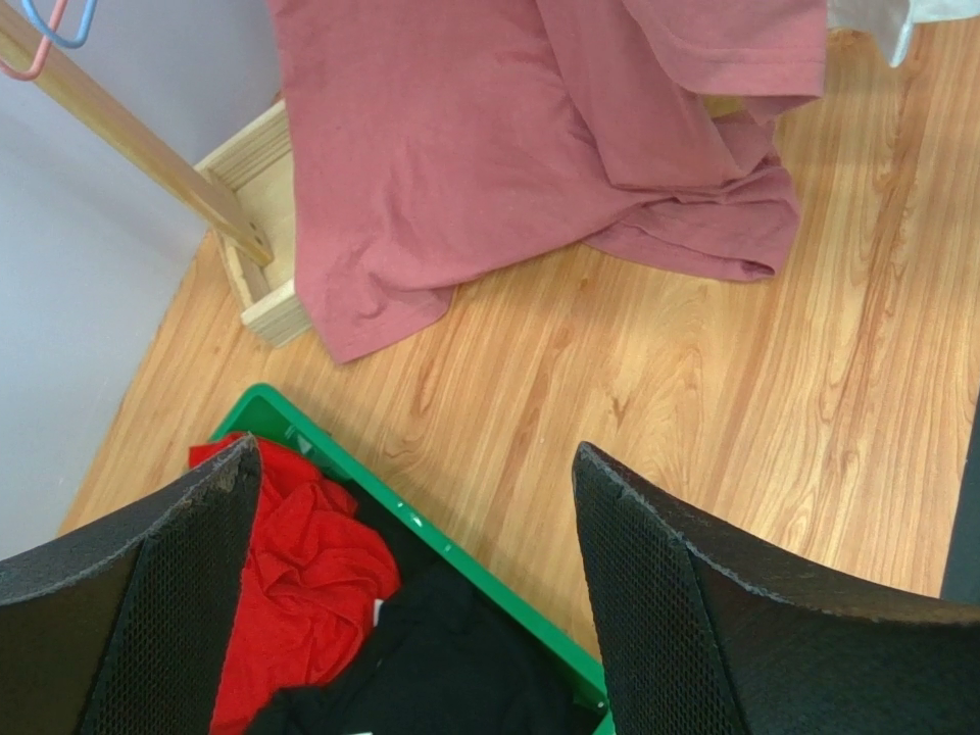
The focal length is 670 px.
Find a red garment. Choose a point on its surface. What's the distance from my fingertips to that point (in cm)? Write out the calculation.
Where the fingertips would meet: pixel (415, 458), depth ≈ 14.9 cm
Red garment: pixel (506, 136), depth ≈ 54.6 cm
Ahead = object depth - fingertip depth = 54.6 - 14.9 = 39.7 cm
Right of the fingertips ≈ 7.4 cm
Down from the fingertips ≈ -21.5 cm
Distance = √(ahead² + right² + down²) = √(39.7² + 7.4² + (-21.5)²) = 45.8 cm
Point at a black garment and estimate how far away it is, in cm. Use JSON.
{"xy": [447, 675], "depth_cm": 42.7}
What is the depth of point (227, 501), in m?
0.124
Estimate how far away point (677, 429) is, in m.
0.464
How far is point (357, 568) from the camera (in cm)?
48.4
